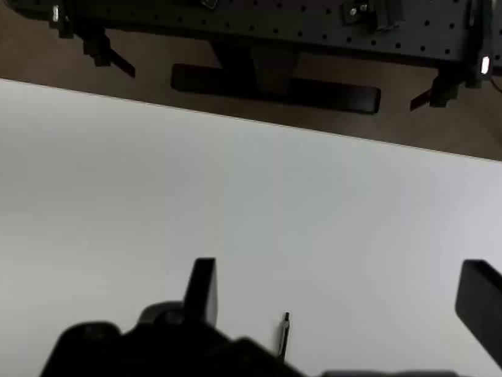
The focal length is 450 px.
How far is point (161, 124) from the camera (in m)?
0.612
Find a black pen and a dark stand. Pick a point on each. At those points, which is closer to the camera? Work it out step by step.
Black pen: at (285, 323), depth ≈ 63.6 cm
Dark stand: at (274, 86), depth ≈ 119.7 cm
Comparison: 63.6 < 119.7
Closer to the camera: black pen
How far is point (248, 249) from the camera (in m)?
0.627
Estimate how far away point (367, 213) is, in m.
0.614
